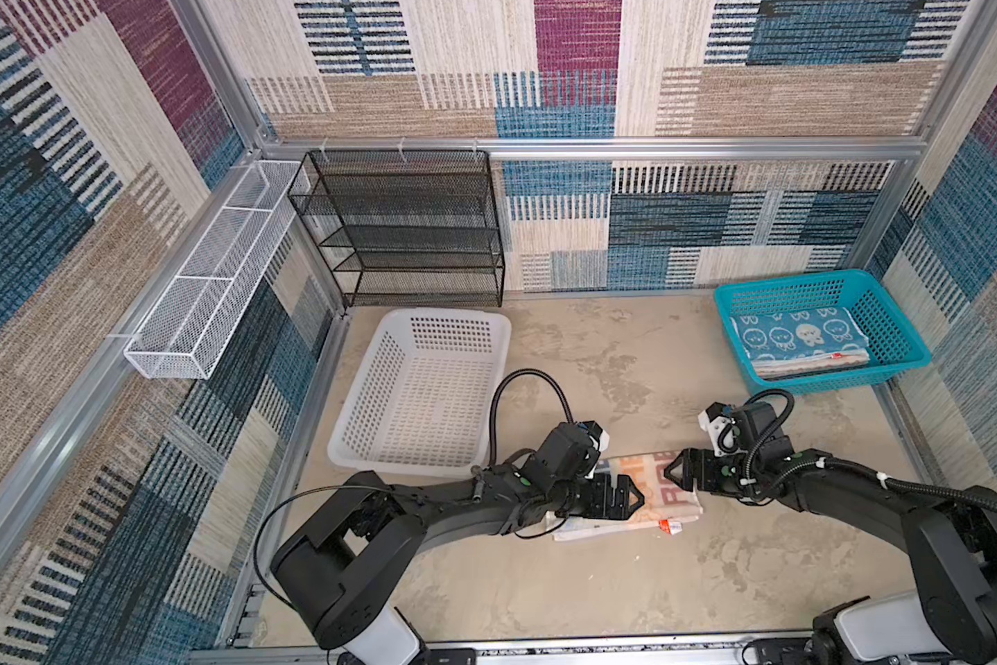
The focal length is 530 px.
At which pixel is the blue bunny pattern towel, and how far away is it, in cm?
(808, 338), 109.9 cm
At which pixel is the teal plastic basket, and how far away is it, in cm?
(894, 346), 104.3 cm
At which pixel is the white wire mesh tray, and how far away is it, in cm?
(250, 223), 87.1 cm
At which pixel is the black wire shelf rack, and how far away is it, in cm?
(394, 227), 111.9 cm
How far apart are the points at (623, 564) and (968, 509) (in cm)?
50.1
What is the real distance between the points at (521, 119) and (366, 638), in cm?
81.6
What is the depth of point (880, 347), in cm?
107.7
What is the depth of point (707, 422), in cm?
87.7
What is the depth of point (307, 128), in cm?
93.7
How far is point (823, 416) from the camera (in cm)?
102.2
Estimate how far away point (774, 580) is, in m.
0.83
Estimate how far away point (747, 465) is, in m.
0.72
